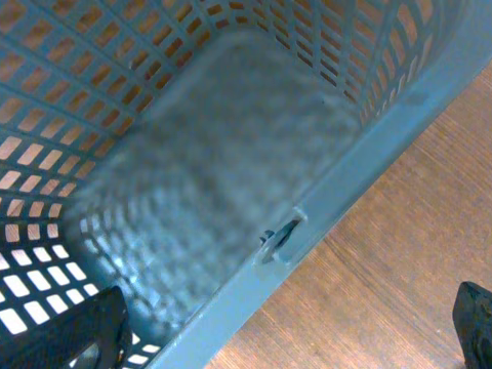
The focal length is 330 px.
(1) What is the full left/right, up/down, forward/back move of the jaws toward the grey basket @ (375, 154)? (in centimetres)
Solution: Right 3.2 centimeters / up 2.6 centimeters / forward 5.0 centimeters
